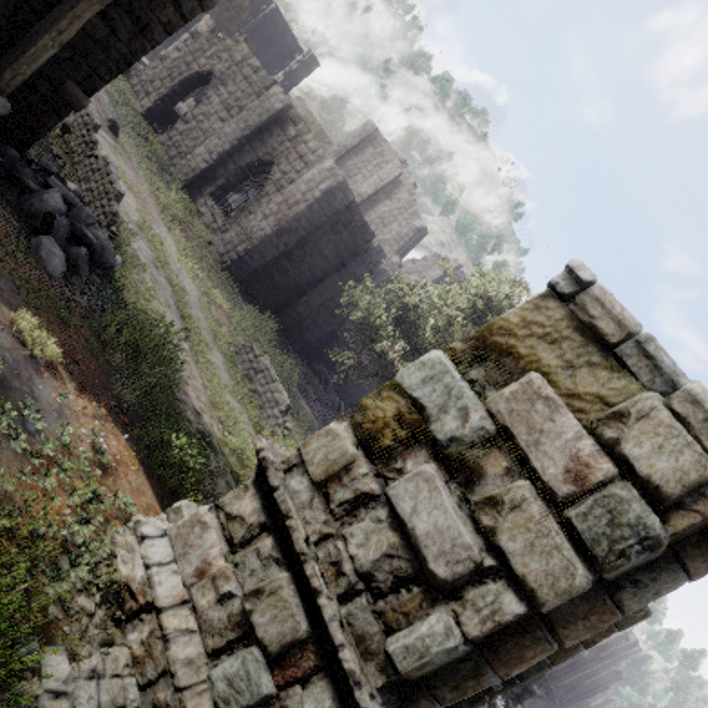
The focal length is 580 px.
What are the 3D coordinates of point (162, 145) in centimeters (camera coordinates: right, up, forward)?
(-893, 956, 2666)

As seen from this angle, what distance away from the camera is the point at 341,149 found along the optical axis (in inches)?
1913

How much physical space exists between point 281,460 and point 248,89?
77.6 ft

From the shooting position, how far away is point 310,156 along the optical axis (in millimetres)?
23500

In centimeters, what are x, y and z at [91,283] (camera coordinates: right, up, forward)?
(-489, 130, 1043)

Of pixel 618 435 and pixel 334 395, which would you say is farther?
pixel 334 395

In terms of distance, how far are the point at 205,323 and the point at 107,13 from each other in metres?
7.47

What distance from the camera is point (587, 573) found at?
4885 mm

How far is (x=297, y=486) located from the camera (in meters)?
6.20

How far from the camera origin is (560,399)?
5.57m

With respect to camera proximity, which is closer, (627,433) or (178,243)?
(627,433)

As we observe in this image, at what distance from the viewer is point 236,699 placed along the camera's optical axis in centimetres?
538

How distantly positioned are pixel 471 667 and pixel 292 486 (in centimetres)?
247

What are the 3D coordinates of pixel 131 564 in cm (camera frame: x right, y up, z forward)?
(-257, -242, 631)

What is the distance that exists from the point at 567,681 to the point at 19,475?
298ft

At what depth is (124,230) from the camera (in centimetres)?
1355

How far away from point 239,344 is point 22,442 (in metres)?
10.6

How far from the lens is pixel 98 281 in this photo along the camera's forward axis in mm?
10776

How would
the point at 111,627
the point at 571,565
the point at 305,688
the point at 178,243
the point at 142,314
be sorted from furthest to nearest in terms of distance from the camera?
the point at 178,243
the point at 142,314
the point at 111,627
the point at 305,688
the point at 571,565

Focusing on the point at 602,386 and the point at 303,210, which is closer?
the point at 602,386

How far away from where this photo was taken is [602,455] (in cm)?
520

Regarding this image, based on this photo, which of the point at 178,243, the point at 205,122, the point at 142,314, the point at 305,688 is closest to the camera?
the point at 305,688

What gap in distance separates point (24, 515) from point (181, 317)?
8.90 metres
